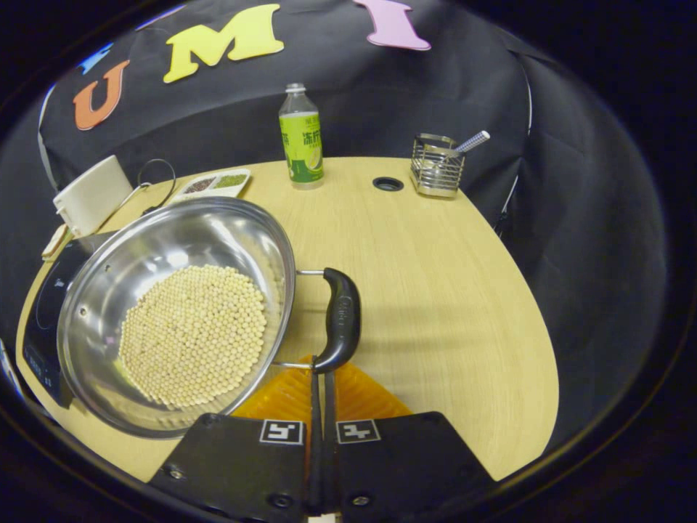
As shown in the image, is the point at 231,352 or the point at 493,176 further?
the point at 493,176

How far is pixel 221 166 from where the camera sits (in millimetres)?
578

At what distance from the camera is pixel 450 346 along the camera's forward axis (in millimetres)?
188

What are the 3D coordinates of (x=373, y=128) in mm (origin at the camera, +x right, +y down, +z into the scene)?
(82, -415, 547)

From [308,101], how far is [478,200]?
68.0 centimetres

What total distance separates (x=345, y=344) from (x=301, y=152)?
0.335 meters

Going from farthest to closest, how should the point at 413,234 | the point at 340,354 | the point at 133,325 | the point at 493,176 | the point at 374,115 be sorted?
the point at 493,176
the point at 374,115
the point at 413,234
the point at 133,325
the point at 340,354

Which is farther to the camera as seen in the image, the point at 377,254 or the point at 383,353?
the point at 377,254

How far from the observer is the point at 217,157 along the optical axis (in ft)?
1.812

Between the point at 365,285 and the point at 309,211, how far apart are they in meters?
0.170

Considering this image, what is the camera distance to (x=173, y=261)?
22.3 cm

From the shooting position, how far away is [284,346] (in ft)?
0.616

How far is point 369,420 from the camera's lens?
0.221 ft

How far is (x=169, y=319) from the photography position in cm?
18.0

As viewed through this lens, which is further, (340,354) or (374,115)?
(374,115)

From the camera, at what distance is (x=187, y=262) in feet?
0.746

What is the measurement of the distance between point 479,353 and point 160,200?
2.143 feet

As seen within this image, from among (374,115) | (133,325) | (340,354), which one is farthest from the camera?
(374,115)

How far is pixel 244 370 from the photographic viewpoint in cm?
15.6

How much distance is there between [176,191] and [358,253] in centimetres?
48.0

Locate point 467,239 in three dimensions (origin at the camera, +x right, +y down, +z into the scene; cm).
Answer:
(16.7, -3.5, 29.4)

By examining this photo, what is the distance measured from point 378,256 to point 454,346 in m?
0.141

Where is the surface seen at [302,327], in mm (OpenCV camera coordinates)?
(-41, 69, 202)
